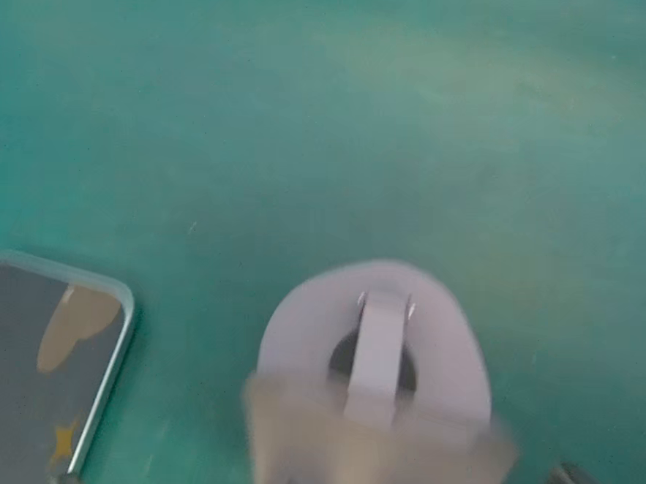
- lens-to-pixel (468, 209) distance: 212mm.
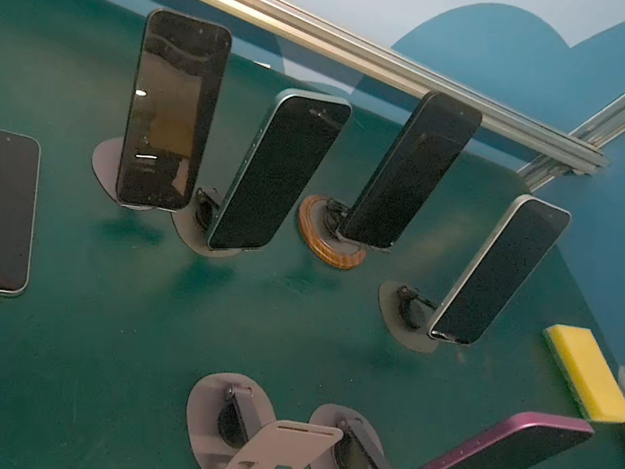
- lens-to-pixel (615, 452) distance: 664mm.
